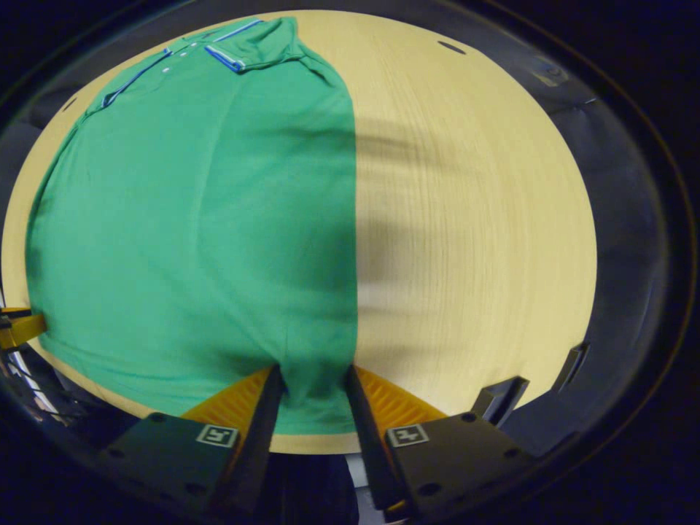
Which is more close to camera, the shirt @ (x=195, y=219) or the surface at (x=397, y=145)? shirt @ (x=195, y=219)
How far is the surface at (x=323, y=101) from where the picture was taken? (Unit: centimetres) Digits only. 13.3
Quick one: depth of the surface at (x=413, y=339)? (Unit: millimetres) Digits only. 137
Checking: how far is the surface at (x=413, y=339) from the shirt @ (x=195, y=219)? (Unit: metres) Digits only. 0.160
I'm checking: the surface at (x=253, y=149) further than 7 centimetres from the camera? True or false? True
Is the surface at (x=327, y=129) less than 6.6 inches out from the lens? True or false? True
